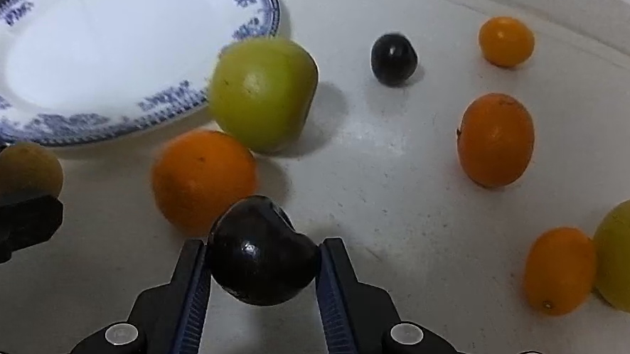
Prompt: How wide is the dark plum @ column 262, row 259 where the fingers would close on it?
Response: around 0.03 m

Prompt: If I'm looking through this camera, how far away is the small orange @ column 557, row 271?
Response: around 0.13 m

Prompt: Find the distance between the plate @ column 112, row 49 and the camera.
Response: around 0.26 m

Prompt: whats closer to the camera the dark plum @ column 262, row 259 or the kiwi @ column 23, row 168
Response: the dark plum

